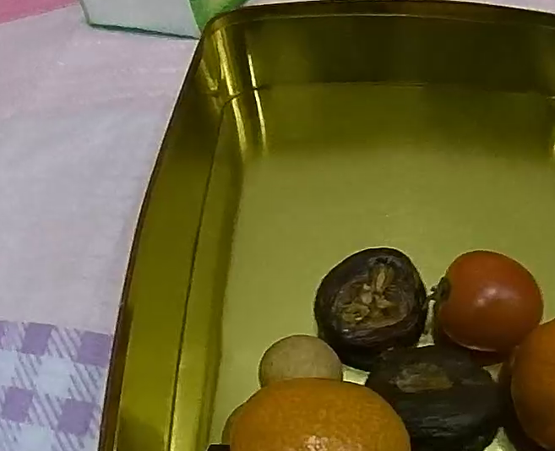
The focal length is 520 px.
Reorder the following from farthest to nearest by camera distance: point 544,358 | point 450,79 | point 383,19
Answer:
point 450,79 > point 383,19 > point 544,358

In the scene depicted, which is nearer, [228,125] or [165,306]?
[165,306]

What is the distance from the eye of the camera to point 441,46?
0.694 feet

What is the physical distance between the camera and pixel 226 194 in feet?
0.681

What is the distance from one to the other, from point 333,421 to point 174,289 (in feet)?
0.266

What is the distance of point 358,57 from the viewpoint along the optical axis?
223 millimetres

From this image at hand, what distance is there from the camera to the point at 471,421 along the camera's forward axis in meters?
0.120

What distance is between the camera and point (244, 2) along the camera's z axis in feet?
0.987

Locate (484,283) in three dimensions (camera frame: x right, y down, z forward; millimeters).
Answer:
(60, 16, 144)

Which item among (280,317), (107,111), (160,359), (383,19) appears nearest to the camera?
(160,359)

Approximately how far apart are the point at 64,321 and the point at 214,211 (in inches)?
2.82

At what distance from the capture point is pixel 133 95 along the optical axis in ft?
0.854

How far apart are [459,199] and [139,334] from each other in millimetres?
128

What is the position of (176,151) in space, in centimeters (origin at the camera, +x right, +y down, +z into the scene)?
(-3.3, -2.5, 17.1)

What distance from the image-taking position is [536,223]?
7.24 inches

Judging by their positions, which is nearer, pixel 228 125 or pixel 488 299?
pixel 488 299

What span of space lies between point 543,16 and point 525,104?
0.046m

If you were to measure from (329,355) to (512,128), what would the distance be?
0.446 ft

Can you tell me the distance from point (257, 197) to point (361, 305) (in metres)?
0.073

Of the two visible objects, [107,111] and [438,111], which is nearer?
[438,111]

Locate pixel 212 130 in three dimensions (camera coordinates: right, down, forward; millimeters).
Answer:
(-26, -39, 209)

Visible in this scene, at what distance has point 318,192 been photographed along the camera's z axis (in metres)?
0.203

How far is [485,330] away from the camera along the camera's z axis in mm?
142
